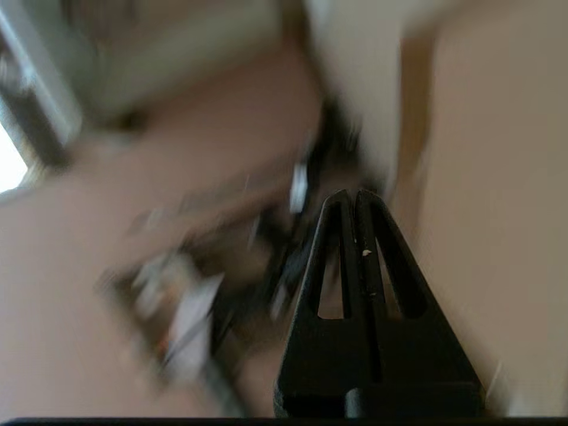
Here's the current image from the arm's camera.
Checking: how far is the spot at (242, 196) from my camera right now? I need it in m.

Estimated at 1.50 meters.

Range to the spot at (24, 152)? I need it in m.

Estimated at 1.44 meters.

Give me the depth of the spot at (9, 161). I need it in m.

Approximately 1.44 meters.

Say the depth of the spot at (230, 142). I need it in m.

Maybe 1.47 meters.

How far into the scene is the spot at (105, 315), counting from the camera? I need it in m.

1.52 meters or so.

